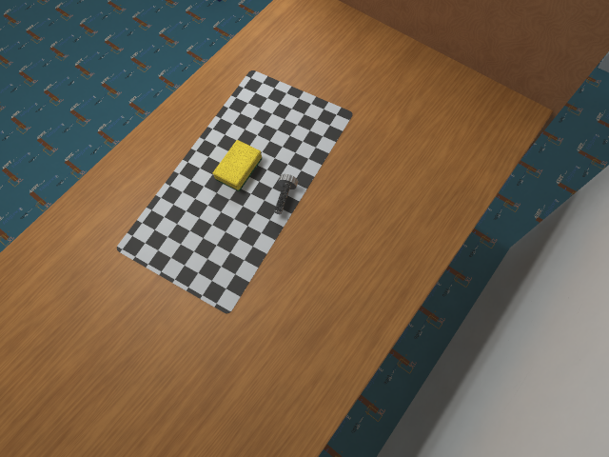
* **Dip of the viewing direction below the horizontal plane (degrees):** 67°
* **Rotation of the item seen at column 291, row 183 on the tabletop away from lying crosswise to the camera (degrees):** 74°
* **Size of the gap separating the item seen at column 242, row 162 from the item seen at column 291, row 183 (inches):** 2.5 in
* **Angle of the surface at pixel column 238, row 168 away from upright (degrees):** 90°
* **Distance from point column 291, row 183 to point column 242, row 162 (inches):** 4.5 in
